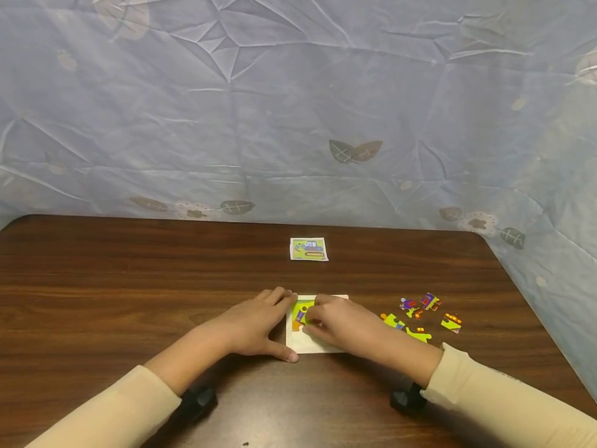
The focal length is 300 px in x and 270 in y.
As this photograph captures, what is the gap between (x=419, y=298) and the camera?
0.54 metres

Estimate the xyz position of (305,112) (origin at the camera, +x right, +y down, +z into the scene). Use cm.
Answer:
(1.2, -18.9, 45.8)

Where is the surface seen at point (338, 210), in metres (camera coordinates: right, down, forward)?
(0.085, -0.032, 0.632)

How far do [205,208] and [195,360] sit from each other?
1.187 ft

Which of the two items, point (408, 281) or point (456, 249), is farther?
point (456, 249)

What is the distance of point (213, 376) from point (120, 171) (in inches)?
15.77

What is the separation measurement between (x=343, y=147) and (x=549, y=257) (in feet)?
1.44

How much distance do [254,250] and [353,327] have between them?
11.51 inches

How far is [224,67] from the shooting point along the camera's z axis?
0.40m

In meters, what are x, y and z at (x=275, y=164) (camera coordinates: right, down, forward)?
(-0.039, -0.115, 0.531)

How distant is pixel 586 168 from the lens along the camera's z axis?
0.42m

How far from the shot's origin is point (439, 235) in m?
0.69

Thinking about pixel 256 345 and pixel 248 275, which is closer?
pixel 256 345

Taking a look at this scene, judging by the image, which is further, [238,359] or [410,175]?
[410,175]

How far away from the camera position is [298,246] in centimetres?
62.2

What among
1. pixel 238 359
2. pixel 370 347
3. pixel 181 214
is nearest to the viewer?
pixel 370 347

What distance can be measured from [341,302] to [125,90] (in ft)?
1.44

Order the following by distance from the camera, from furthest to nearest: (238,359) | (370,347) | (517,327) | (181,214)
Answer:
(181,214) → (517,327) → (238,359) → (370,347)

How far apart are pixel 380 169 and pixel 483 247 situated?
35.0 centimetres

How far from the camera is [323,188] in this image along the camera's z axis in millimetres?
582

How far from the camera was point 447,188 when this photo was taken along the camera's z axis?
1.925 feet

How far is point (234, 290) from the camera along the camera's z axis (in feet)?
1.77

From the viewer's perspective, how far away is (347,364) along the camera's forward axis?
445 mm
